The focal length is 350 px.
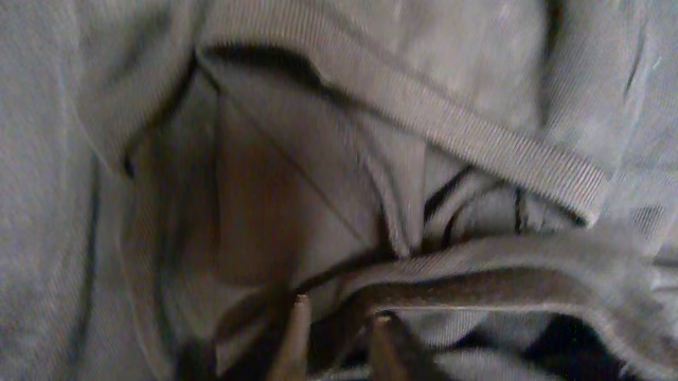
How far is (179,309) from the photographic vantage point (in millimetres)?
114

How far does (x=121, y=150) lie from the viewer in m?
0.111

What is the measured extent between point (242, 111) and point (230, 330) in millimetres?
70

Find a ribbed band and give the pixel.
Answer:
(445,116)

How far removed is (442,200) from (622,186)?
68 mm

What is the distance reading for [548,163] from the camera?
10.6 cm

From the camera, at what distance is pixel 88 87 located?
111 mm

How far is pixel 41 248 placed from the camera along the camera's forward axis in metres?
0.119

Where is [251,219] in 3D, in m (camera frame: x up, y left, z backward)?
(-0.009, 0.028, -0.109)

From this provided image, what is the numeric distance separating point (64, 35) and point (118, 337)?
10.5 cm

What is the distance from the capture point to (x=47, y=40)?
10.8 centimetres

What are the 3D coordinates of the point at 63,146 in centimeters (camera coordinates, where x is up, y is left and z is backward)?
(1.5, 9.3, -11.4)

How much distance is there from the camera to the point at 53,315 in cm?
12.1

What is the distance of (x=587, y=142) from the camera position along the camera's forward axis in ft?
0.348

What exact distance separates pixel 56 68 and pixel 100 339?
3.76 inches
